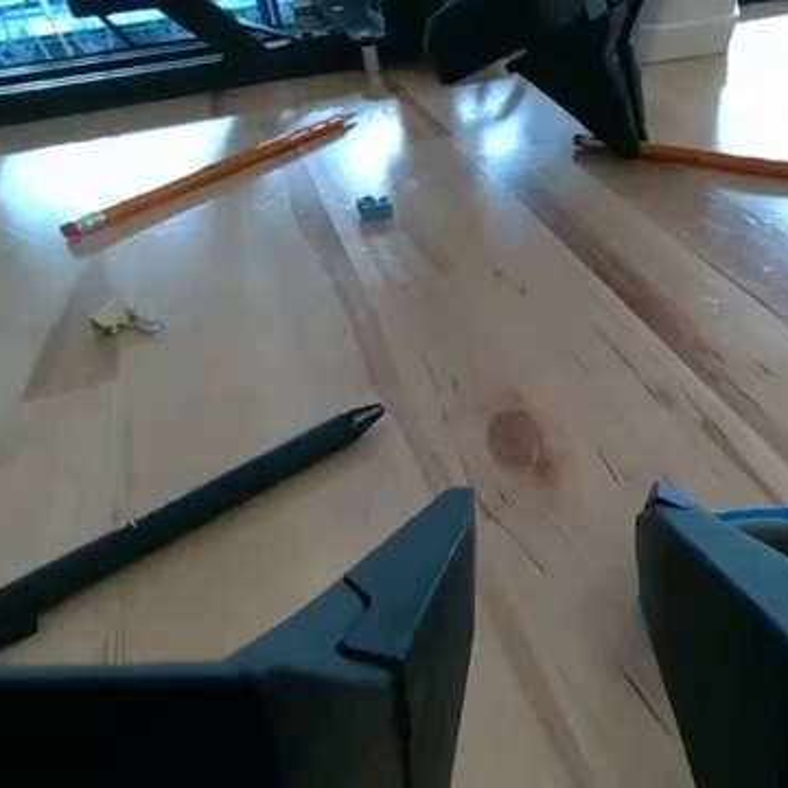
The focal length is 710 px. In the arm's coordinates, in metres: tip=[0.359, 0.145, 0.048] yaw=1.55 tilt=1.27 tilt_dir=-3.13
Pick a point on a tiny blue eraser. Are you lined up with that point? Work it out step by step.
Tiny blue eraser: at (375, 209)
Where the gripper would land if lowered vertically: (577, 714)
Gap right in the picture ~ -0.074 m
Gap up in the picture ~ 0.243 m
Picture right, in the arm's axes = (cos(yaw), sin(yaw)) = (cos(1.55), sin(1.55)) = (0.021, 1.000)
Picture up, in the arm's axes = (-sin(yaw), cos(yaw)) = (-1.000, 0.021)
Move = gap right * picture right + gap up * picture up = -0.074 * (0.021, 1.000) + 0.243 * (-1.000, 0.021) = (-0.245, -0.069) m
Goal = tip + move = (0.359, 0.145) + (-0.245, -0.069) = (0.114, 0.076) m
Length of the move = sqrt((-0.245)**2 + (-0.069)**2) = 0.255 m
Lined up (within 0.02 m)? 0.255 >= 0.02, so no
